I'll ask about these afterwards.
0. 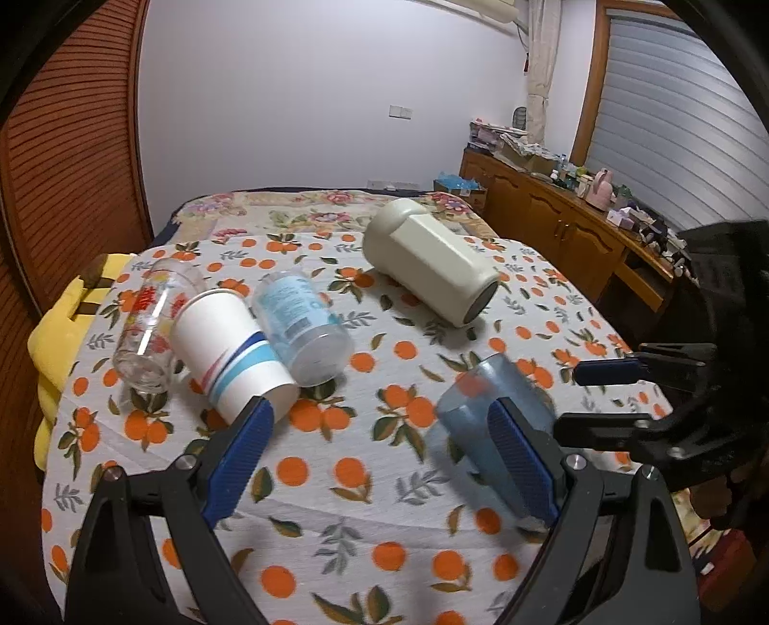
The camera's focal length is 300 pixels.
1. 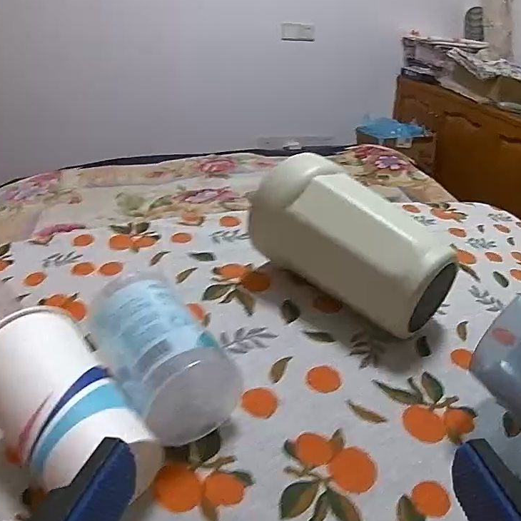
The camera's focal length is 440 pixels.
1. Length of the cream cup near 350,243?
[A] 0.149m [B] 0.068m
A
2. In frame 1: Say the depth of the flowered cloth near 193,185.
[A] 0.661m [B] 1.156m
B
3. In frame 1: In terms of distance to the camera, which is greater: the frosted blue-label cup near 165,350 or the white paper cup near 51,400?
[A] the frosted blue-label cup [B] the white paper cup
A
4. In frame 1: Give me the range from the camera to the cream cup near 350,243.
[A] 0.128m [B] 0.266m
B
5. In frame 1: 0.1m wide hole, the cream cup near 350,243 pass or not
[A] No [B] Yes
B
